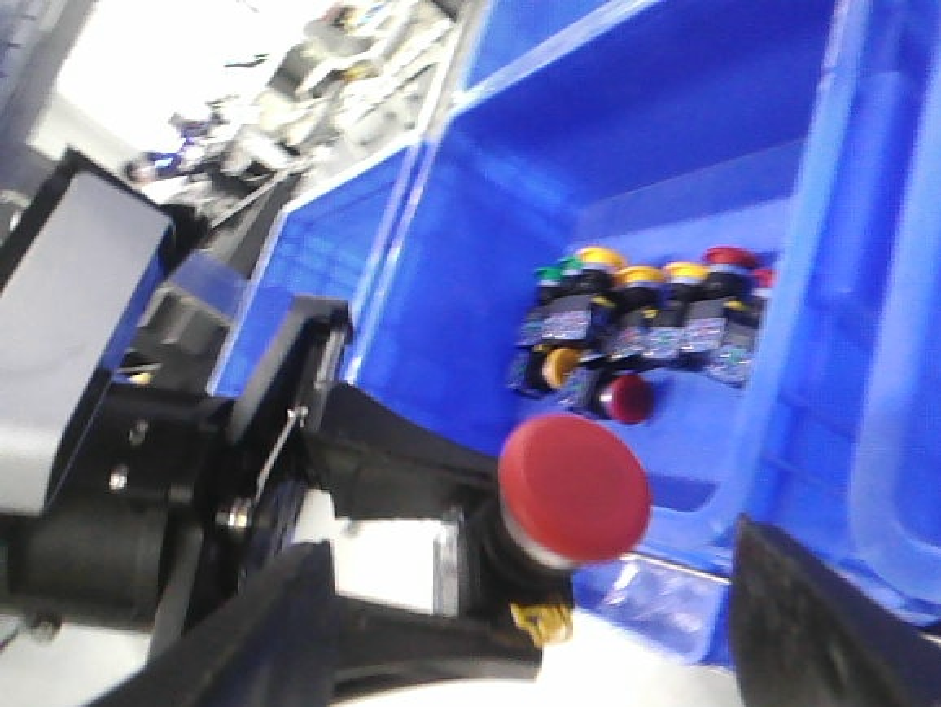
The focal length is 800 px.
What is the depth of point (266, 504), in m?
0.21
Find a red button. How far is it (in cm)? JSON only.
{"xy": [573, 484], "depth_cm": 17.5}
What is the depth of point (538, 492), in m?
0.17
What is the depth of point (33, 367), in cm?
16.6
